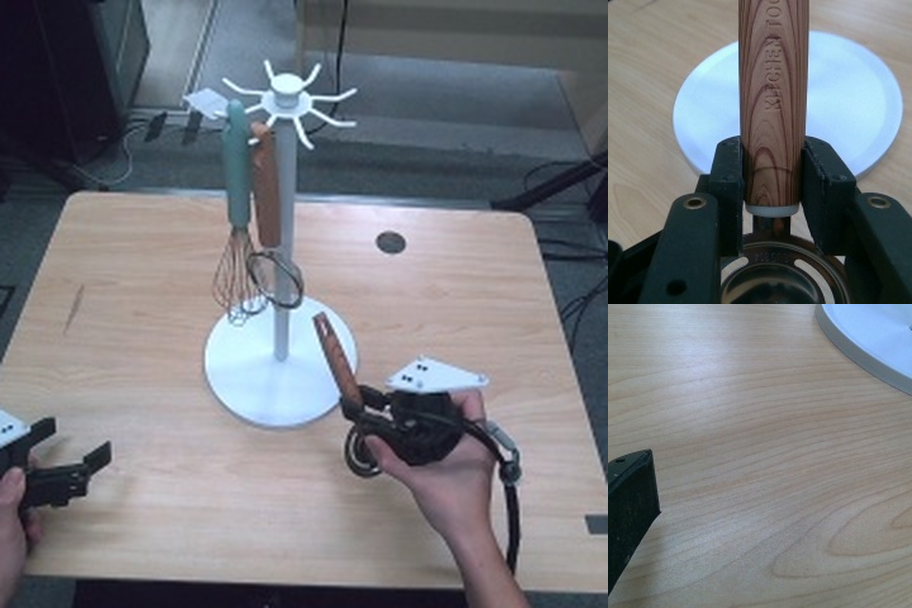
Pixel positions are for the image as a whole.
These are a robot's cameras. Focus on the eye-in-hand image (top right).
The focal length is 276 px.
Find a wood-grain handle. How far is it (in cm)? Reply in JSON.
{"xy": [773, 100], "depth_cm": 9.0}
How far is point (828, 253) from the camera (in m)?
0.08
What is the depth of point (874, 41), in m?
0.30
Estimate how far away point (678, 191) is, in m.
0.22
